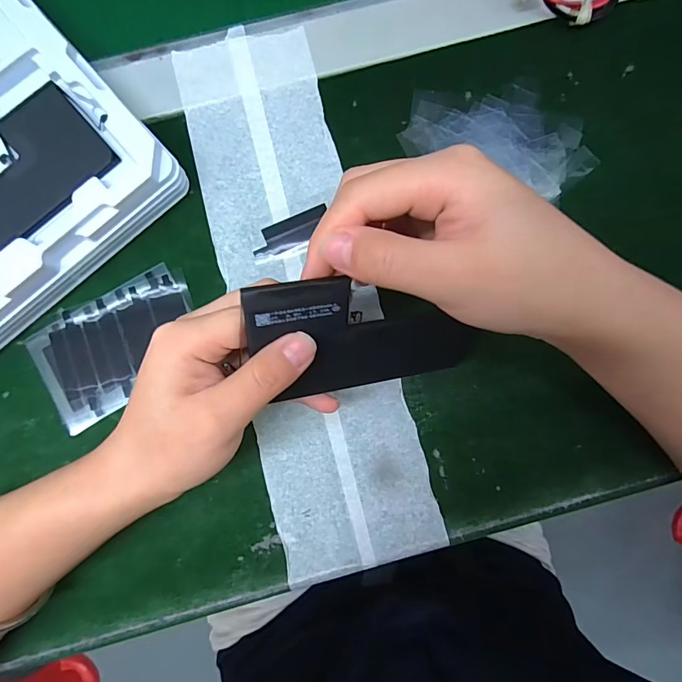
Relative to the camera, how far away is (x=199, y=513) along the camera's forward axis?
234 mm

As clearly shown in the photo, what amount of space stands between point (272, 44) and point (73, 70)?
12.0cm

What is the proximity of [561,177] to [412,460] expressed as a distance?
0.656 feet

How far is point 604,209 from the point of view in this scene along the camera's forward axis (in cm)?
25.5

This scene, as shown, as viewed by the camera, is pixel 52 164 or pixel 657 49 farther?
pixel 657 49

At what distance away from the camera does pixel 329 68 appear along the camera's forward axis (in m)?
0.266

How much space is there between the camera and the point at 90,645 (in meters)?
0.226

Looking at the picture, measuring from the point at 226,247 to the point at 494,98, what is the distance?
0.197m

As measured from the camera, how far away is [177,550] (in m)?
0.232

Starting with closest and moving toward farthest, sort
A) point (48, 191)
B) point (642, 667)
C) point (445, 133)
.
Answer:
point (48, 191), point (445, 133), point (642, 667)

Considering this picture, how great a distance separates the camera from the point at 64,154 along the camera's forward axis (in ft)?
0.770

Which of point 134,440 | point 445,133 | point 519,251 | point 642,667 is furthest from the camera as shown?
point 642,667

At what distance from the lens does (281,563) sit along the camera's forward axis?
0.231m

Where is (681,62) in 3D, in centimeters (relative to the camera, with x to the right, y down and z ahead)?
(22.2, -18.2, 26.6)

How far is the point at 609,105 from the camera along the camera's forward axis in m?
0.263

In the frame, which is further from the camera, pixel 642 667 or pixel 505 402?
pixel 642 667

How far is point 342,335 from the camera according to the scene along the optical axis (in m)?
0.180

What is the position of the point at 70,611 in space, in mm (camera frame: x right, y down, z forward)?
(-150, 150, 227)

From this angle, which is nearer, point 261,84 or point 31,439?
point 31,439

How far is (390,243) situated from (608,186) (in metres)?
0.206

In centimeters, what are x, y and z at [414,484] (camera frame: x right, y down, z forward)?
(4.3, 8.3, 23.7)

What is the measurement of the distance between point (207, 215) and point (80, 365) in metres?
0.119

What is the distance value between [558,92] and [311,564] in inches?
12.97
